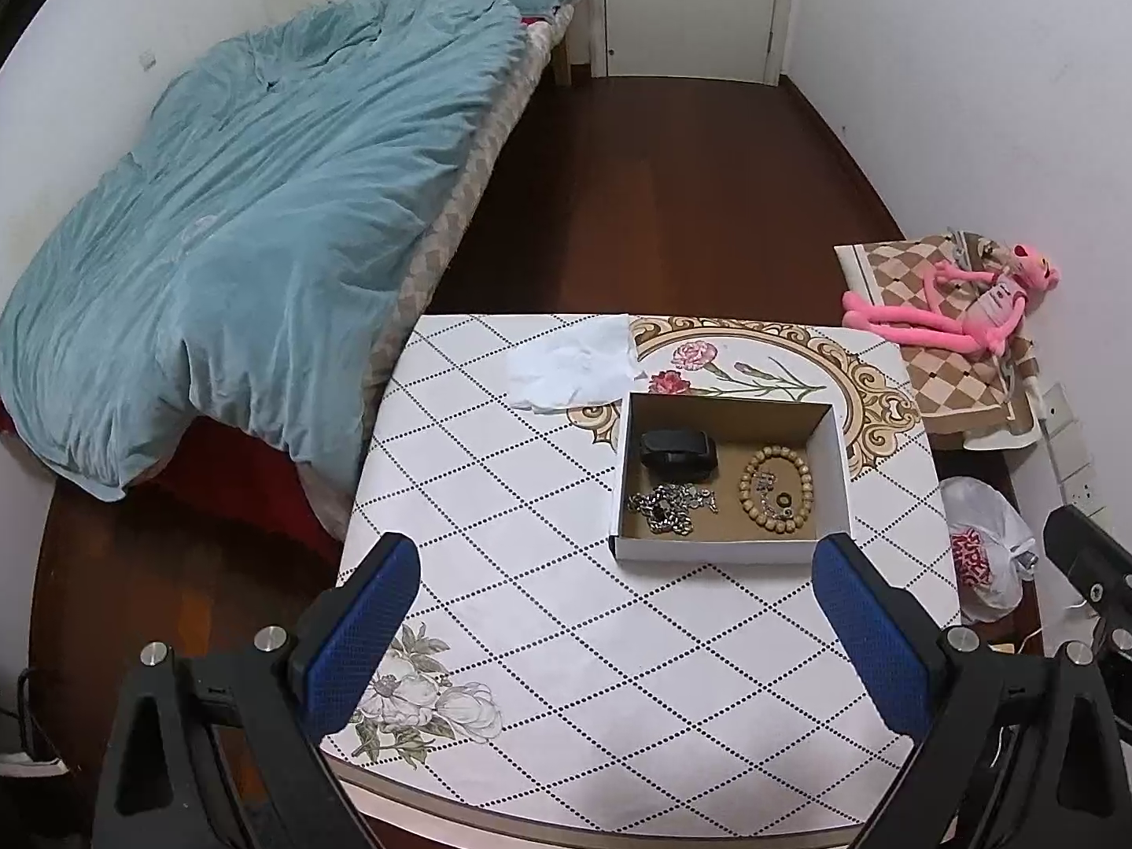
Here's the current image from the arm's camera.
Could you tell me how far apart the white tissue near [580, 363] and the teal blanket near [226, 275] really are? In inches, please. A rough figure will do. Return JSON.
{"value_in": 15}
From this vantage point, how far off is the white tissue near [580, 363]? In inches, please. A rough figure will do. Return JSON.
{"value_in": 19}
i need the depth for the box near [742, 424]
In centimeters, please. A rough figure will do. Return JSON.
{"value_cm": 41}
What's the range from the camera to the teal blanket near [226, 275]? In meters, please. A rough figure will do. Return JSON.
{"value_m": 0.35}
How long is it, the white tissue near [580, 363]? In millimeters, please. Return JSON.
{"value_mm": 132}
